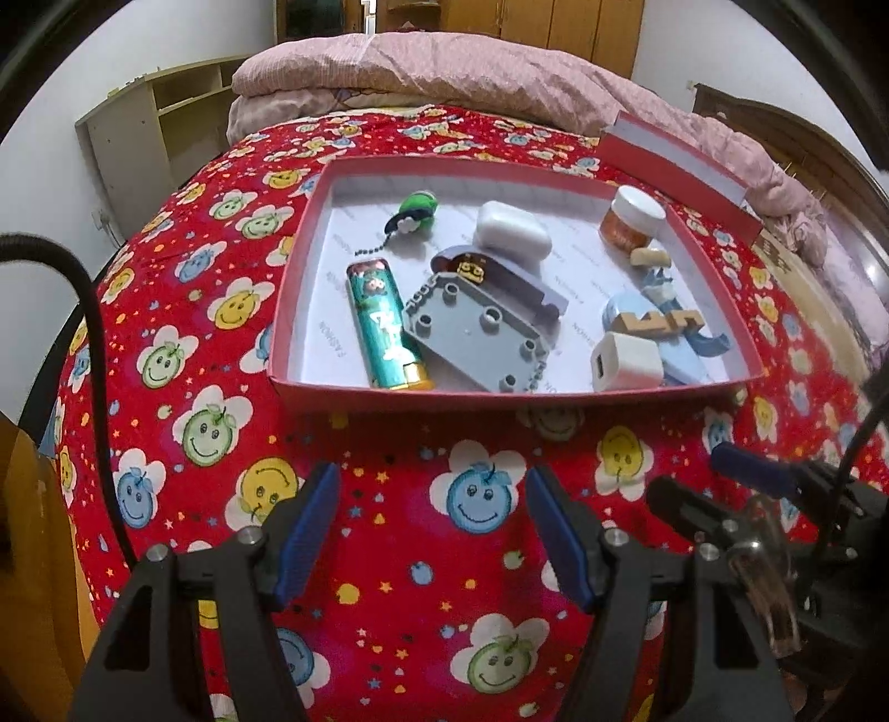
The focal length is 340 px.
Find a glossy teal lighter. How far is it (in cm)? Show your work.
Location: (385, 328)
Edges: (360, 335), (402, 321)
Span in the image = √((402 - 360)² + (335 - 321)²) = 44 px
True span ≈ 2.0 cm
Depth = focal length × true span / span in the image = 340 × 2.0 / 44 = 15.5 cm
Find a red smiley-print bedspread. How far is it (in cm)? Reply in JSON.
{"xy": [388, 555], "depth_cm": 11.9}
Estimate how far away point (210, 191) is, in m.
0.236
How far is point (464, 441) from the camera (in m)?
0.143
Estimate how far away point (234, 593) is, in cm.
5.4
